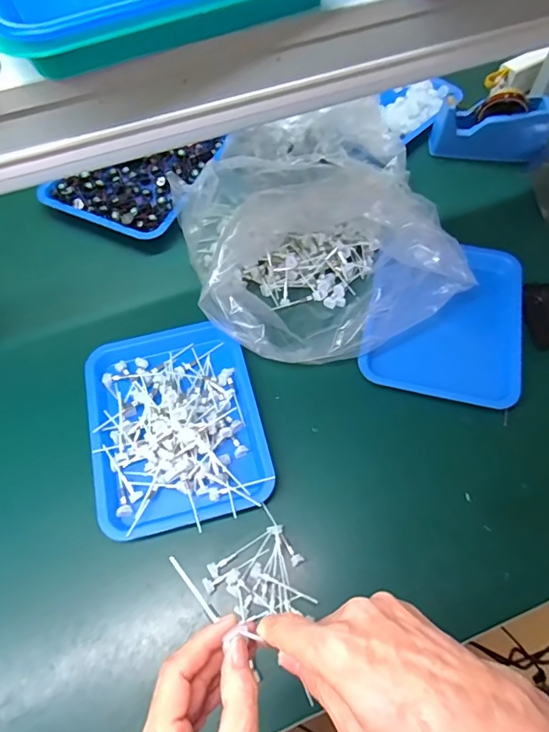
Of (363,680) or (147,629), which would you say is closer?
(363,680)

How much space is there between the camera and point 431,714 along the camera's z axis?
0.216m

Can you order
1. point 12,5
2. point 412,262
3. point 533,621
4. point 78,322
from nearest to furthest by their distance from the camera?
point 12,5, point 412,262, point 78,322, point 533,621

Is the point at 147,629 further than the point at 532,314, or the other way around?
the point at 532,314

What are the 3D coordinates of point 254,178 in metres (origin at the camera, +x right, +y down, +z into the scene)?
(-0.036, -0.337, 0.858)

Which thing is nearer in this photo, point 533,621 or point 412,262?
point 412,262

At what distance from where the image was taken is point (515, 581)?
1.897 feet

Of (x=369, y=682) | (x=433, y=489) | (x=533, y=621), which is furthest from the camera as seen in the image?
(x=533, y=621)

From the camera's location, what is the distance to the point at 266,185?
2.864 feet

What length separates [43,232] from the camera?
33.72 inches

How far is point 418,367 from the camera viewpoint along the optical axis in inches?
28.33

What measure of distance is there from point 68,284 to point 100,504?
413mm

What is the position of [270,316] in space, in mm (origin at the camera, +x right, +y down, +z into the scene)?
(-5, -73, 700)

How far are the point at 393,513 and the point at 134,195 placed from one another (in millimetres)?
701

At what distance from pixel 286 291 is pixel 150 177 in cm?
37.6

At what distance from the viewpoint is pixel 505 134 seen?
0.891 meters

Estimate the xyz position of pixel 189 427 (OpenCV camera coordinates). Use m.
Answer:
(-0.112, 0.081, 0.630)

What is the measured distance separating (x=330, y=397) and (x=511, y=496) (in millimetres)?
275

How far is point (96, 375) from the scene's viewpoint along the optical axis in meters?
0.696

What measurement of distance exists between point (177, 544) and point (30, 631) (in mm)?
194

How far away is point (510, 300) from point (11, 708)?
84.3 cm

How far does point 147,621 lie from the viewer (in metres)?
0.561

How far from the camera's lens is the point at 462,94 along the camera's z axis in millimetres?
991
